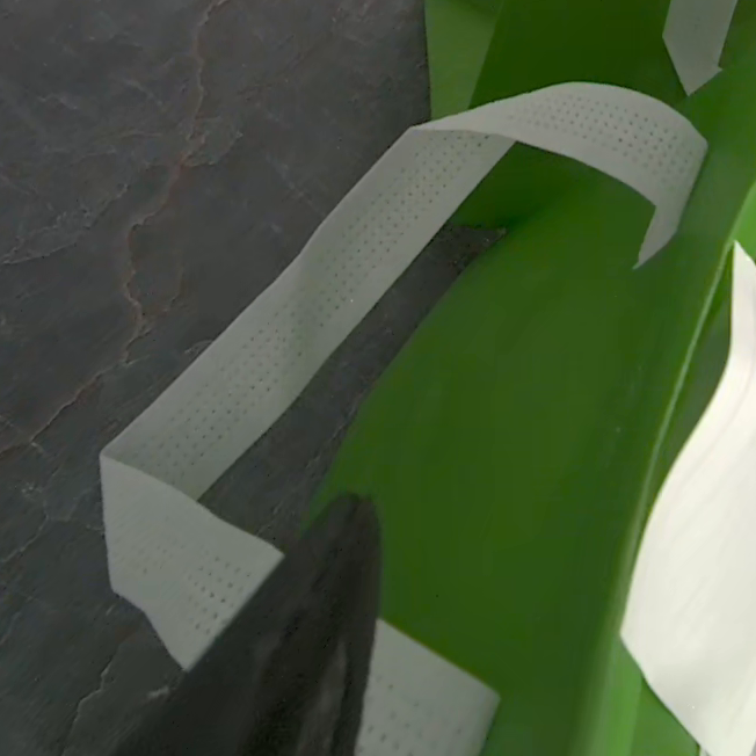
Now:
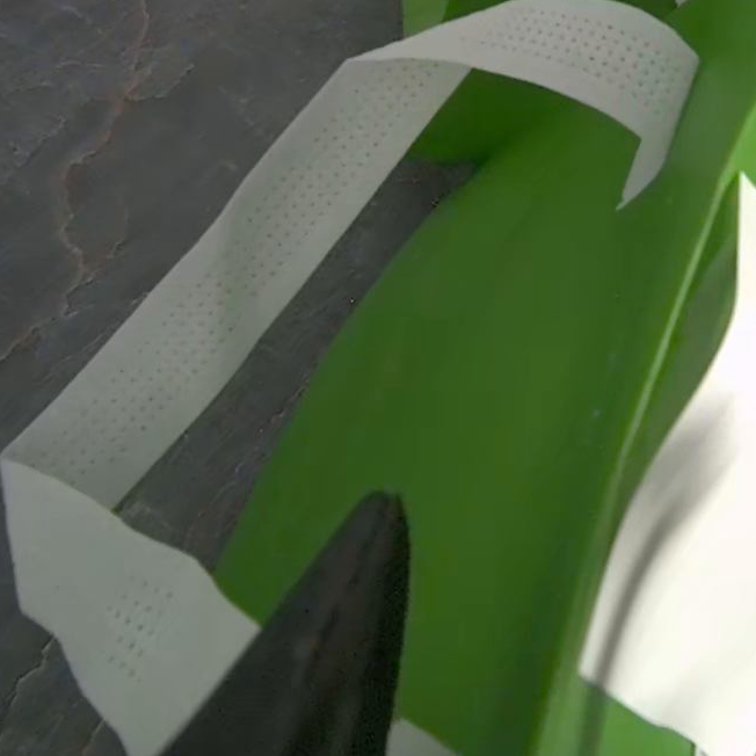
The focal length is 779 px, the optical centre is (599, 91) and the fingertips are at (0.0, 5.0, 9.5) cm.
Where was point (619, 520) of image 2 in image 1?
[645, 524]
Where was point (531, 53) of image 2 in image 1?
[569, 132]
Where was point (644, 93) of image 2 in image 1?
[661, 171]
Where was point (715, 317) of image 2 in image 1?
[715, 362]
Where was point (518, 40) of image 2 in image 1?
[558, 120]
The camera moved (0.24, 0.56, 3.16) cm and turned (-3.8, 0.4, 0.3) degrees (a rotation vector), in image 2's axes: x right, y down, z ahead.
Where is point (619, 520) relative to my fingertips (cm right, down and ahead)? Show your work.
Same point in image 1: (645, 524)
Lens distortion: small, but non-square pixels can throw off triangulation
Depth ≈ 10.1 cm
Right of the camera ≈ 0.3 cm
Down from the camera ≈ 5.2 cm
From the fingertips = (right, down, depth) - fingertips = (0.3, 5.2, 10.1) - (0.0, 5.0, 9.5) = (0.3, 0.2, 0.6) cm
Would closing now pinch that exact spot? yes
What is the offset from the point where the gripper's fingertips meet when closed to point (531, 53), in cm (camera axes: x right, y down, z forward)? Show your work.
Same point in image 1: (569, 132)
Lens distortion: small, but non-square pixels can throw off triangulation
Depth ≈ 16.4 cm
Right of the camera = (x - centre x) * depth / focal length = (531 - 599) * 16.4 / 779 = -1.4 cm
Down from the camera = (y - centre y) * depth / focal length = (53 - 91) * 16.4 / 779 = -0.8 cm
From the fingertips = (right, down, depth) - fingertips = (-1.4, -0.8, 16.4) - (0.0, 5.0, 9.5) = (-1.4, -5.8, 6.9) cm
Would closing now pinch that exact spot? no
